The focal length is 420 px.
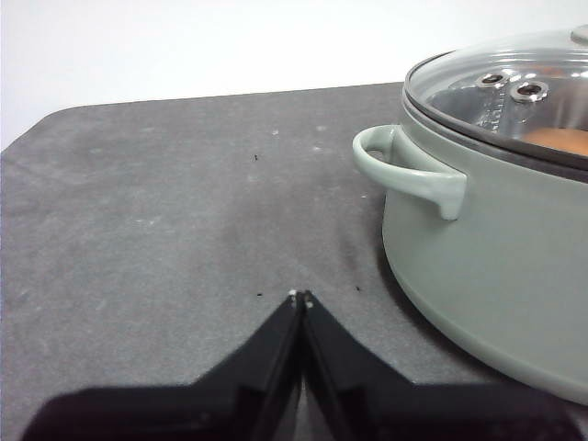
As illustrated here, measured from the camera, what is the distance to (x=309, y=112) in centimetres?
63.8

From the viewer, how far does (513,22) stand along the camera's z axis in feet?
2.370

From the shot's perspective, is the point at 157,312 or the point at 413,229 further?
the point at 157,312

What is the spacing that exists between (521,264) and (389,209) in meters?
0.106

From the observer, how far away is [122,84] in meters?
0.708

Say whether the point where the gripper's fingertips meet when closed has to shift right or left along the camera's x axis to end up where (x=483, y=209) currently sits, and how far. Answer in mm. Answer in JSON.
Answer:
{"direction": "right", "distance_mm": 83}

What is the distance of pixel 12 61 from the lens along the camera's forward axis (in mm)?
668

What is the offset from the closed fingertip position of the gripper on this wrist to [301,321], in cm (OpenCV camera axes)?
(0.0, -0.1, -2.4)

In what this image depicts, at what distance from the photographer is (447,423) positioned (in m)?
0.051

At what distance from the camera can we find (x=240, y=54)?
702mm

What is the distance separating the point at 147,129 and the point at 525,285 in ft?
1.815

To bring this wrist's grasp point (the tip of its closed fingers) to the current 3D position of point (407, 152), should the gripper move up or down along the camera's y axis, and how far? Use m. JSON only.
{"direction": "up", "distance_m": 0.065}

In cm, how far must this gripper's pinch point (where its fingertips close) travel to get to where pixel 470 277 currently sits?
11.5

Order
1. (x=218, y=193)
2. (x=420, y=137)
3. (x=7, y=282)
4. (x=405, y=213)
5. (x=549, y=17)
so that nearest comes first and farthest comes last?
(x=420, y=137), (x=405, y=213), (x=7, y=282), (x=218, y=193), (x=549, y=17)

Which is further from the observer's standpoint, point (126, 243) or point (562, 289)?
point (126, 243)

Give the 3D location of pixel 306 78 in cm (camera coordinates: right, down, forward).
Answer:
(1.0, -25.1, 73.4)

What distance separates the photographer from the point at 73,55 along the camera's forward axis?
675 millimetres

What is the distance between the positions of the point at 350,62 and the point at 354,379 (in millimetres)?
722

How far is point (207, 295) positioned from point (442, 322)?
0.545 ft

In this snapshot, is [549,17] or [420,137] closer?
[420,137]

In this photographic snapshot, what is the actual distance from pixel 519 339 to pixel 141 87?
0.695 m

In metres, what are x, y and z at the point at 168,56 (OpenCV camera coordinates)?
(-0.218, -0.272, 0.692)

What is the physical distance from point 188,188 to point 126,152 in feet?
0.475

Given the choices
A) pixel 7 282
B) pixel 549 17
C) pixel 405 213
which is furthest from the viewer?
pixel 549 17

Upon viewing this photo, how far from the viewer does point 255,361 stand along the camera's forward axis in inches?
3.42

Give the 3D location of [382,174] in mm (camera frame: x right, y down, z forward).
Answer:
(40, -23, 202)

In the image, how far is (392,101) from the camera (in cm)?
66.3
